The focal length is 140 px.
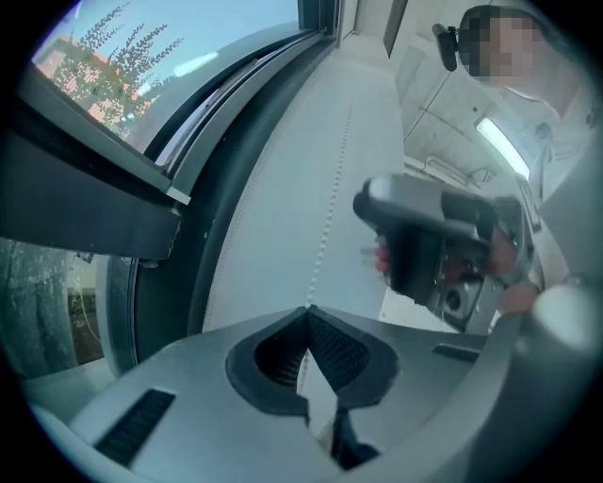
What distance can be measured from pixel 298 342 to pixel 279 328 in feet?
0.09

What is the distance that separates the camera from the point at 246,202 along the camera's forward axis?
0.19 metres

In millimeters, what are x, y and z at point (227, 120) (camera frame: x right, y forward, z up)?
(-104, 149, 166)

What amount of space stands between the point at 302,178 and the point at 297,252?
10.3 centimetres

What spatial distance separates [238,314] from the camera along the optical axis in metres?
0.17

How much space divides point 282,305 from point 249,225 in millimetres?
113

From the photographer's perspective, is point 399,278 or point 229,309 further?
point 229,309

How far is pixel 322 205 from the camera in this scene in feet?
0.60

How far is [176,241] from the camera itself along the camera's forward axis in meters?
0.15

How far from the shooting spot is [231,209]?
0.18 meters

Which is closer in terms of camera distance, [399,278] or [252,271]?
[399,278]

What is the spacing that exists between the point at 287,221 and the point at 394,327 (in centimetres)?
15.6

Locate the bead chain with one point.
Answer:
(333,203)

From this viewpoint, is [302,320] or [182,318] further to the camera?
[182,318]

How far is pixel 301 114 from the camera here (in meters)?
0.21

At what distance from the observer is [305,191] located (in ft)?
0.61

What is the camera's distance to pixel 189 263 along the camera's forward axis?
14.6 centimetres

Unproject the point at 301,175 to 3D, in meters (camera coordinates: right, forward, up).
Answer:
(-0.003, 0.191, 0.090)
